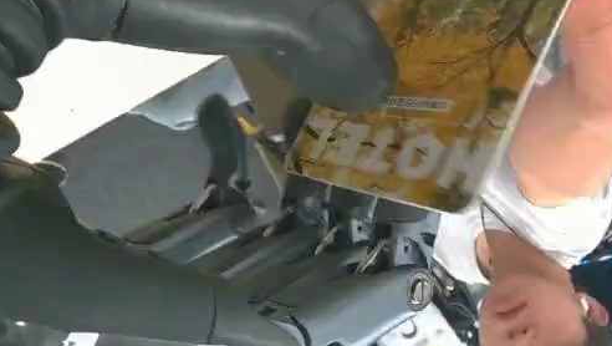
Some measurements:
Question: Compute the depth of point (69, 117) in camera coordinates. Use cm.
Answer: 58.6 centimetres

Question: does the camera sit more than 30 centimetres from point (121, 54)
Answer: Yep

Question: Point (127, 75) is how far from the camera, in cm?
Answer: 56.4 centimetres

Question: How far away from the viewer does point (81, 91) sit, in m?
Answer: 0.555 metres

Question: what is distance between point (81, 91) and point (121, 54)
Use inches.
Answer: 2.4 inches

